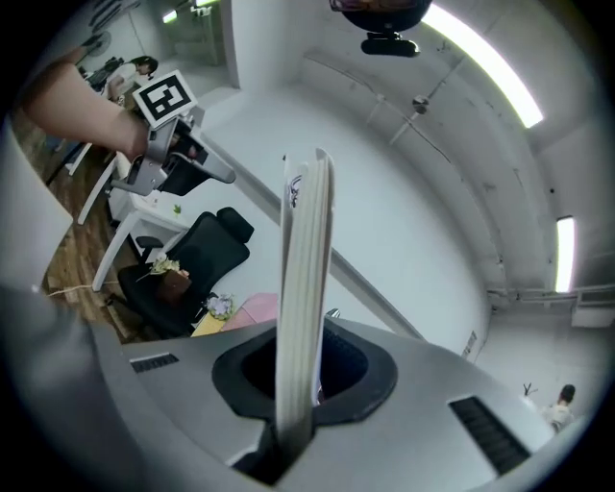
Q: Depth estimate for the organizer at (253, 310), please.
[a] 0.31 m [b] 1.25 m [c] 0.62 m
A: a
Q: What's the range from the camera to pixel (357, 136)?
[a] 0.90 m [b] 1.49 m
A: b
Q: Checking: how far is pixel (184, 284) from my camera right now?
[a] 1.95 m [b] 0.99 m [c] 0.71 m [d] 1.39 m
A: c
